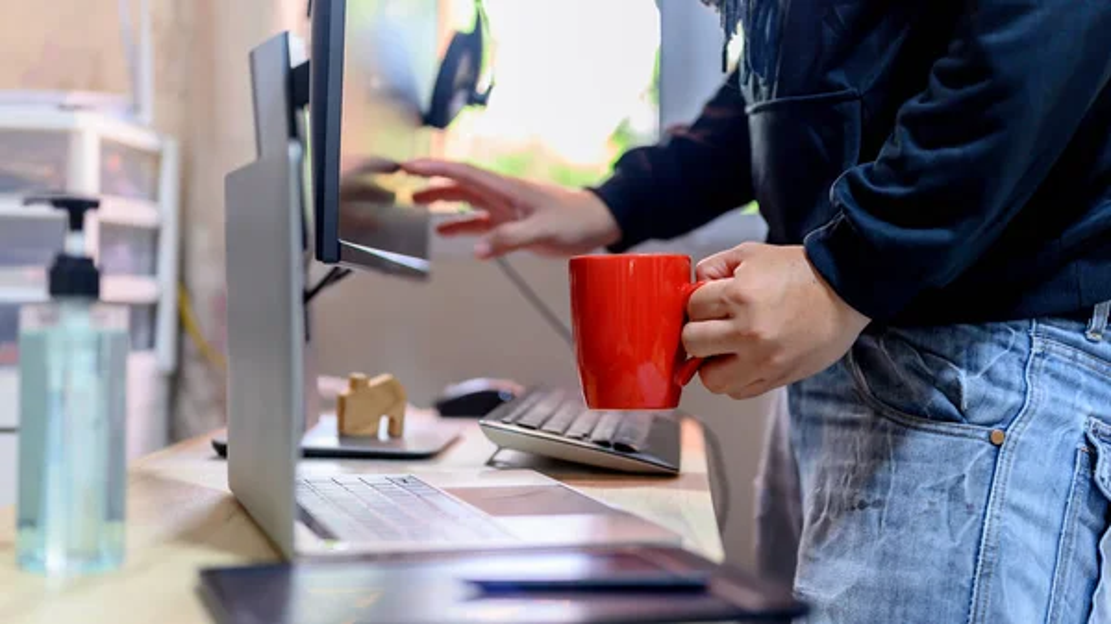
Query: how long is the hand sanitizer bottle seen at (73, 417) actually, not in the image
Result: Roughly 20.6 cm.
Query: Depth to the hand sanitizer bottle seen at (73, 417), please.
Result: Roughly 82.3 cm.
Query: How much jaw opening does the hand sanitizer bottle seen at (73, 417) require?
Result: Roughly 5.7 cm.
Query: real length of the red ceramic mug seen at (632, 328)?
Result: Roughly 10.0 cm.
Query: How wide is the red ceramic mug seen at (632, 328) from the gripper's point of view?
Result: Roughly 7.0 cm.
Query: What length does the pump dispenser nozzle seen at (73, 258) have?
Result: Roughly 5.6 cm.
